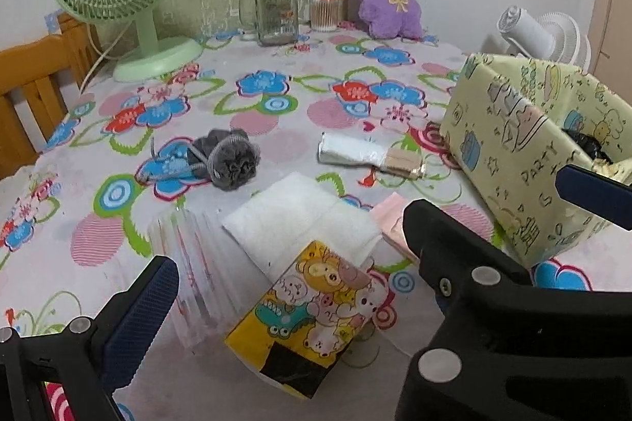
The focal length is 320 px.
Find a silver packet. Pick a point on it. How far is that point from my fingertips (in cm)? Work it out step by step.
Where the fingertips would meet: pixel (304, 251), depth ≈ 13.1 cm
Silver packet: pixel (353, 153), depth ≈ 26.2 cm
Forward = object depth - fingertip depth = 26.2 - 13.1 = 13.1 cm
Right of the fingertips ≈ 4.1 cm
Down from the fingertips ≈ -4.8 cm
Total distance = sqrt(forward^2 + right^2 + down^2) = sqrt(13.1^2 + 4.1^2 + (-4.8)^2) = 14.5 cm
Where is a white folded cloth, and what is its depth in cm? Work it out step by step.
Pixel: (301, 220)
Edge pixels: (261, 270), (342, 200)
Span in the image = sqrt((342 - 261)^2 + (270 - 200)^2) = 107 px
Real span ≈ 6.9 cm
Distance from the camera = focal length * real span / span in the image = 320 * 6.9 / 107 = 20.6 cm
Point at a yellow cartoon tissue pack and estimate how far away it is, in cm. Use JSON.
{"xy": [306, 318], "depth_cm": 14.0}
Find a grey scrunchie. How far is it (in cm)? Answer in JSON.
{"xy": [227, 158], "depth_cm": 23.7}
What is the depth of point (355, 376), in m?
0.143
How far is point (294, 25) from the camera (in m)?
0.513
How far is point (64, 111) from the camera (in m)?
0.578
